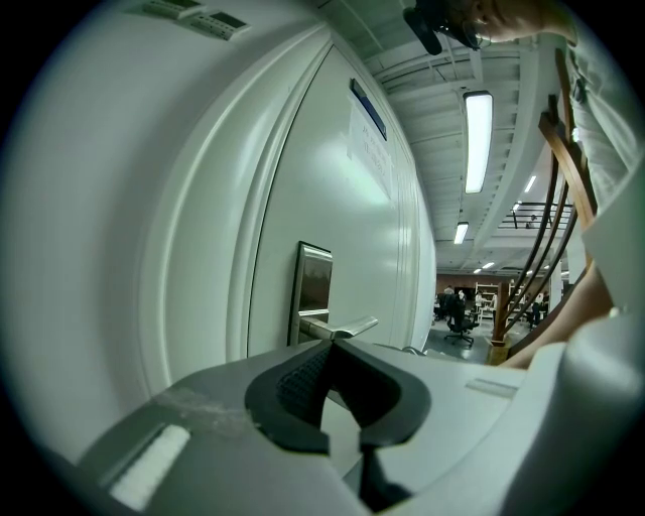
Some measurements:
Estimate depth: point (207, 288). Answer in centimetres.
11.6 centimeters.

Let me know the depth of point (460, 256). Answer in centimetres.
330.1 centimeters.

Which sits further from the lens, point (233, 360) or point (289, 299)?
Point (289, 299).

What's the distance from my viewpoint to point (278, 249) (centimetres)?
19.0 centimeters.

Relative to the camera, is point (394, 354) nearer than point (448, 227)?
Yep.

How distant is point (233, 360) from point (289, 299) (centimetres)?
10.3 centimeters.

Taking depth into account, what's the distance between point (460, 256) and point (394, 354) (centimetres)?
483.9 centimeters.

